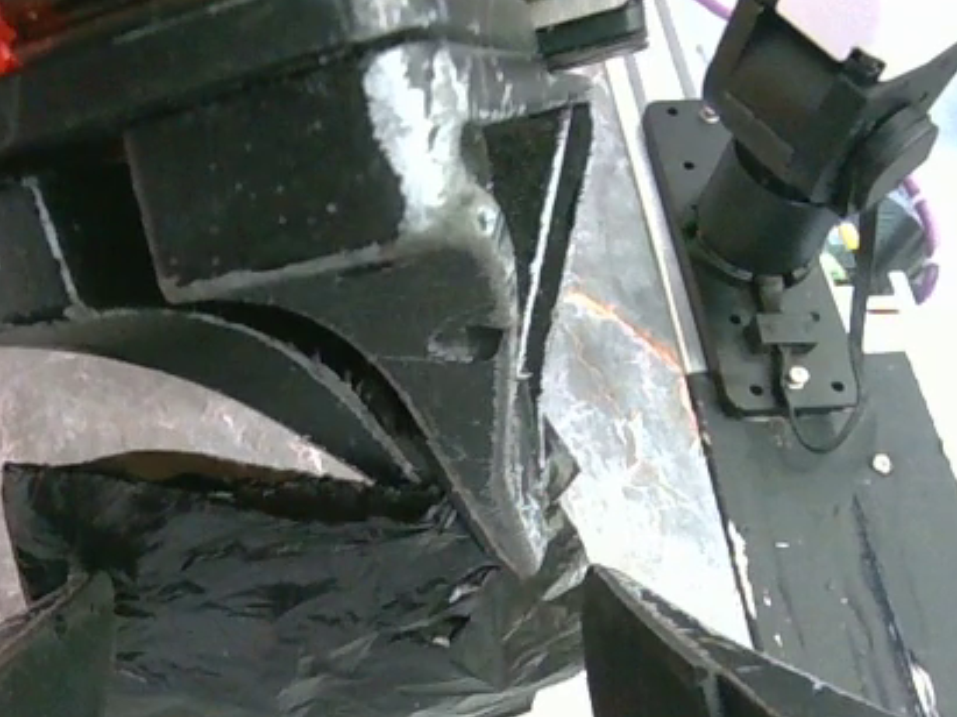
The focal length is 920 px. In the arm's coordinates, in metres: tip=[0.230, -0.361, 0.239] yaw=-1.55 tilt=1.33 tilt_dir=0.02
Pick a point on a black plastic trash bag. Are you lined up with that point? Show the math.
Black plastic trash bag: at (315, 629)
Where the gripper would land if it went straight down: (346, 595)
Gap right in the image ≈ -0.006 m
Gap up in the image ≈ -0.003 m
Image right, in the arm's axes = (cos(yaw), sin(yaw)) = (cos(-1.55), sin(-1.55)) = (0.021, -1.000)
Image up, in the arm's axes = (-sin(yaw), cos(yaw)) = (1.000, 0.021)
Move = gap right * image right + gap up * image up = -0.006 * (0.021, -1.000) + (-0.003) * (1.000, 0.021) = (-0.003, 0.006) m
Goal = tip + move = (0.230, -0.361) + (-0.003, 0.006) = (0.227, -0.355) m
Length of the move = sqrt((-0.003)^2 + 0.006^2) = 0.007 m
Lined up (within 0.02 m)? 0.007 < 0.02, so yes
